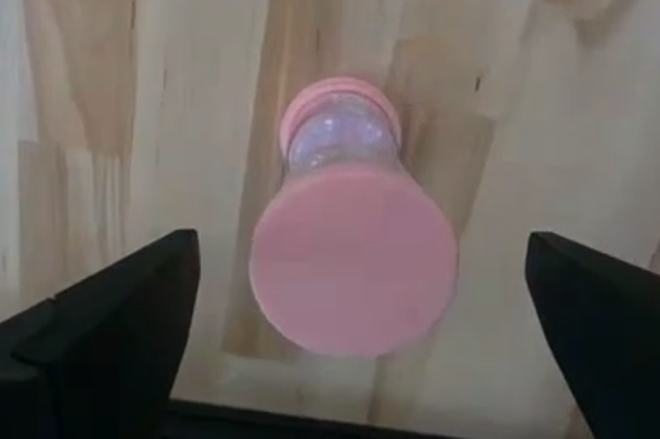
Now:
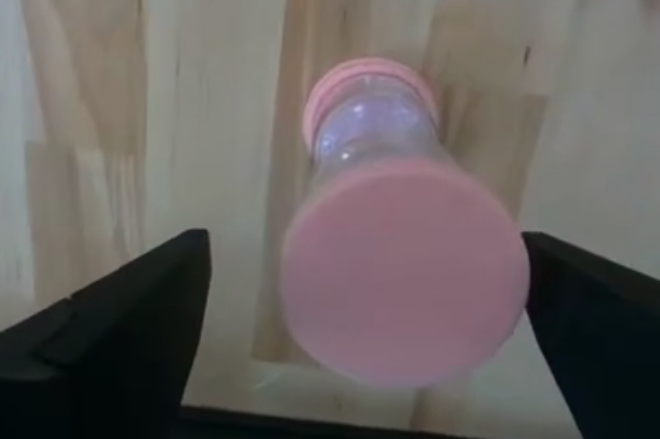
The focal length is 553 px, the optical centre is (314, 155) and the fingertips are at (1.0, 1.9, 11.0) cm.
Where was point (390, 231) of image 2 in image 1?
[338, 224]
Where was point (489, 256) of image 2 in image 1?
[425, 250]
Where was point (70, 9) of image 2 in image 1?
[69, 22]
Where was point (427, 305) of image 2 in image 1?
[366, 288]
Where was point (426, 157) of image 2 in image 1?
[383, 166]
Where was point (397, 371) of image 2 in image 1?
[346, 339]
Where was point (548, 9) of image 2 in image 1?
[497, 43]
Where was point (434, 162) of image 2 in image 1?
[389, 171]
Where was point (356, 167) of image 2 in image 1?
[321, 171]
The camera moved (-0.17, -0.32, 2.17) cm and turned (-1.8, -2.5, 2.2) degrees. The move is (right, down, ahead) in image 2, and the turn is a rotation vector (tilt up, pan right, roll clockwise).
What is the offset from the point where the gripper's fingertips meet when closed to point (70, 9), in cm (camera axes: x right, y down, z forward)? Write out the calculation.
Same point in image 1: (69, 22)
Lens distortion: small
Corrected for the turn = (69, 22) rotated by (1.8, 2.5, -2.2) degrees = (90, 15)
Shift in x = 90 - 70 = 20 px
Pixels from centre = 90 - 314 = -224 px
Depth = (focal length * move right - pixels from centre * move ahead) / shift = (553 * (-0.17) - (-224) * 2.17) / 20 = (-94.01 - (-486.08)) / 20 = 392.07 / 20 = 19.6 cm
Right of the camera = (x - centre x) * depth / focal length = (70 - 314) * 19.6 / 553 = -8.6 cm
Down from the camera = (y - centre y) * depth / focal length = (9 - 155) * 19.6 / 553 = -5.2 cm
From the fingertips = (right, down, depth) - fingertips = (-8.6, -5.2, 19.6) - (1.0, 1.9, 11.0) = (-9.6, -7.1, 8.6) cm
Would the fingertips close on that exact spot? no
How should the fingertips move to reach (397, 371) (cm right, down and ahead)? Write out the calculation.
Same point in image 1: (346, 339)
Lens distortion: small
Corrected for the turn = (346, 339) rotated by (1.8, 2.5, -2.2) degrees = (377, 319)
Shift in y = 319 - 371 = -52 px
Pixels from centre = 319 - 155 = 164 px
Depth = (focal length * move down - pixels from centre * move ahead) / shift = (553 * (-0.32) - 164 * 2.17) / (-52) = (-176.96 - 355.88) / (-52) = -532.84 / (-52) = 10.2 cm
Right of the camera = (x - centre x) * depth / focal length = (397 - 314) * 10.2 / 553 = 1.5 cm
Down from the camera = (y - centre y) * depth / focal length = (371 - 155) * 10.2 / 553 = 4.0 cm
From the fingertips = (right, down, depth) - fingertips = (1.5, 4.0, 10.2) - (1.0, 1.9, 11.0) = (0.5, 2.1, -0.8) cm
Would the fingertips close on that exact spot? maybe
